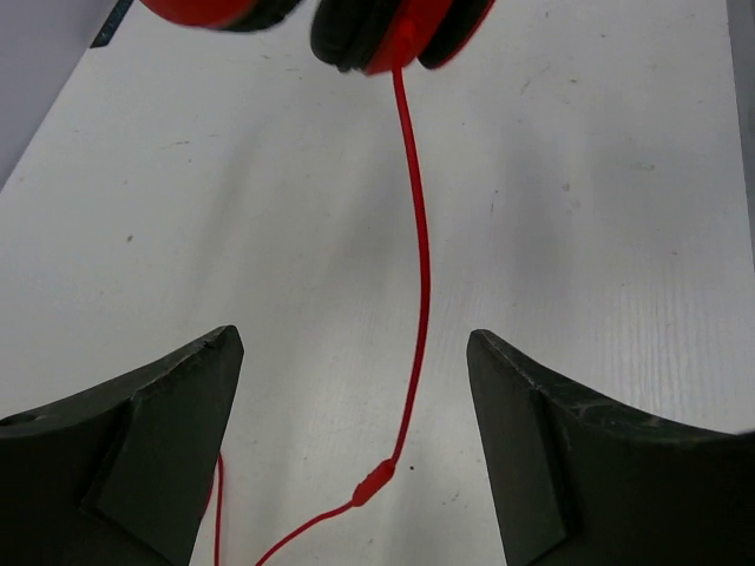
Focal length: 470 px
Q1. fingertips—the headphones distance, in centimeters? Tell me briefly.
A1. The gap between the jaw tips and the headphones is about 11 centimeters.

